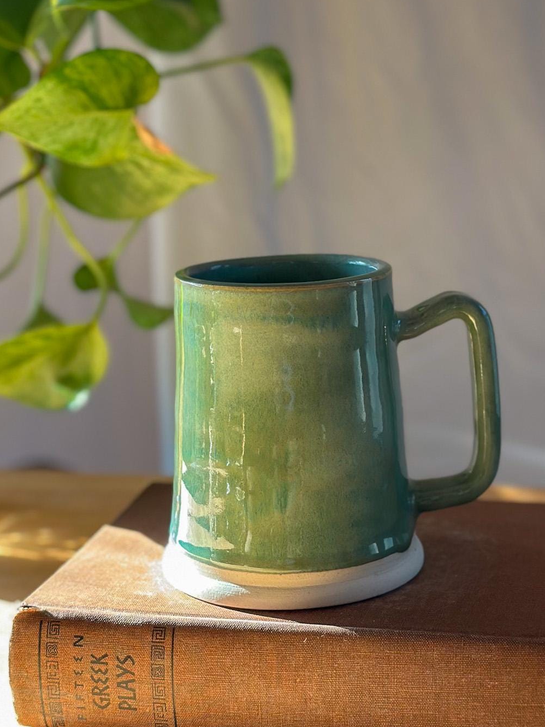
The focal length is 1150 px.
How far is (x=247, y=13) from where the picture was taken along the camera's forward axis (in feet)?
3.45

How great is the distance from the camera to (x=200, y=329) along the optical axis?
483 millimetres

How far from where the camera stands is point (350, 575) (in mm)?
481

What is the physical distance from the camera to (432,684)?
449 mm

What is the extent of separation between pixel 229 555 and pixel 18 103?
240 mm

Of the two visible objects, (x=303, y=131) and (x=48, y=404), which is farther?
(x=303, y=131)

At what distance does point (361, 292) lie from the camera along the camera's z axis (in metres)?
0.48

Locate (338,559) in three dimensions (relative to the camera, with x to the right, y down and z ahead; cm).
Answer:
(3, 8, 48)

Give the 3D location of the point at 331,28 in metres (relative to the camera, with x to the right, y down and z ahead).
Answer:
(0.05, -0.31, 1.04)

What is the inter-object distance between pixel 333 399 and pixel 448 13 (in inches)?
25.6

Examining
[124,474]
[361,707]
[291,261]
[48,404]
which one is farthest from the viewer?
[124,474]

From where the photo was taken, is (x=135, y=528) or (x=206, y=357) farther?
(x=135, y=528)

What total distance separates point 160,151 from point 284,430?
0.83ft

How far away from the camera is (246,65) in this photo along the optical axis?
41.6 inches

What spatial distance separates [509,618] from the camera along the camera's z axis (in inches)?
18.3

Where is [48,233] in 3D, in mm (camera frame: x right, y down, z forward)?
(-198, -115, 1019)

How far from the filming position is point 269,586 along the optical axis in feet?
1.56

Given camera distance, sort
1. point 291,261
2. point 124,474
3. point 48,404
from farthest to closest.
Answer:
point 124,474, point 48,404, point 291,261

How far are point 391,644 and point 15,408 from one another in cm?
81

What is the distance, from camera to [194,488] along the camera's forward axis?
19.4 inches

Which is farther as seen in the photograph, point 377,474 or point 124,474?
point 124,474

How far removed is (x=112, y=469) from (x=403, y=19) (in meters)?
0.54

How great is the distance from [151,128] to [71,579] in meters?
0.67
